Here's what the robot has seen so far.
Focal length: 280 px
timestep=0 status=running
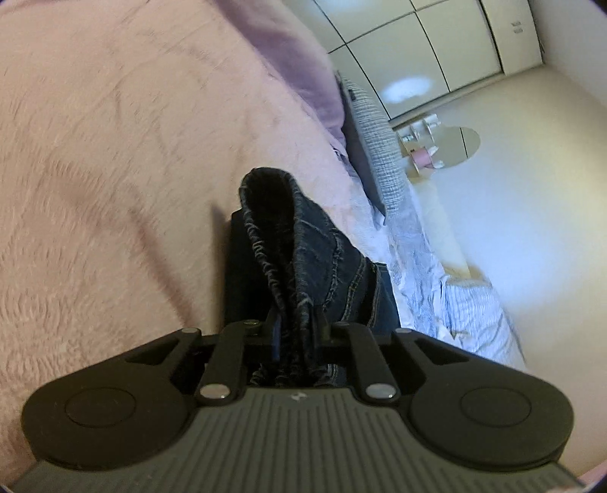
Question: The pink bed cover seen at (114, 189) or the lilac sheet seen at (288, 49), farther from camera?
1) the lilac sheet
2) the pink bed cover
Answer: 1)

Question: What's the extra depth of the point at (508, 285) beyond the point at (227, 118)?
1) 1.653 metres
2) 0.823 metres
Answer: 2)

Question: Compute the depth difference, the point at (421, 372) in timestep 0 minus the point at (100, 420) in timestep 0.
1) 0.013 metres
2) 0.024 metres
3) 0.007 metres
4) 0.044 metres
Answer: 2)

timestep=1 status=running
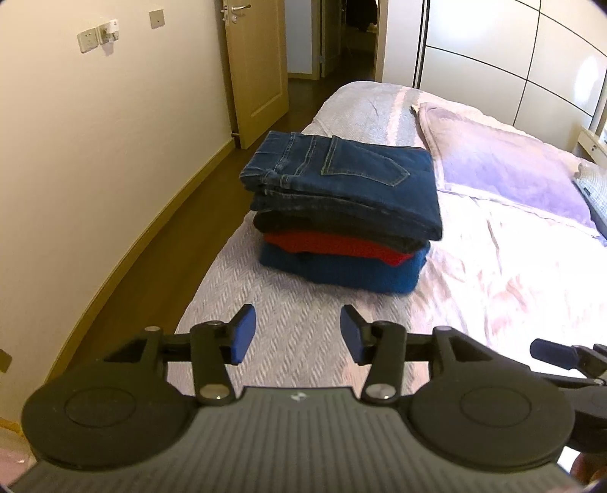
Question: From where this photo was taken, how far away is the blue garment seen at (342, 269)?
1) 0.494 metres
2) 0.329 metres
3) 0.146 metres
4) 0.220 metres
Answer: 1)

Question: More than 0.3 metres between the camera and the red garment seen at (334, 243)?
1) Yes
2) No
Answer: 1)

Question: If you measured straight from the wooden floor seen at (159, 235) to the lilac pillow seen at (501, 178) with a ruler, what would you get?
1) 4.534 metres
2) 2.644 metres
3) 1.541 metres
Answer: 3)

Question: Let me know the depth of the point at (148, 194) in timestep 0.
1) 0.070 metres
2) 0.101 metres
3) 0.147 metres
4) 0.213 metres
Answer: 3)

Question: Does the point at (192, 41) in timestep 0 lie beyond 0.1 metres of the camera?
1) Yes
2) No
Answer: 1)

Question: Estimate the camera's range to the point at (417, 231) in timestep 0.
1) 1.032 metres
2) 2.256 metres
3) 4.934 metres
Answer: 1)

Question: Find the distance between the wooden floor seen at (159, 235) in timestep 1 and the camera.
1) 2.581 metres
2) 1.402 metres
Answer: 2)

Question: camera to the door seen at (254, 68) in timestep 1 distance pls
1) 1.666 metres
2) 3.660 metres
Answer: 1)

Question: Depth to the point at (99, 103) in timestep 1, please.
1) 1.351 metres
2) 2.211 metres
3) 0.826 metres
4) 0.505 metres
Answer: 3)

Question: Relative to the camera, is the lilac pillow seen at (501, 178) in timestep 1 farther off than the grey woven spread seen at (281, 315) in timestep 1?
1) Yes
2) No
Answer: 1)

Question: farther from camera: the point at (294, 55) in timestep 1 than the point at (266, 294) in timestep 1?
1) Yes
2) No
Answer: 1)

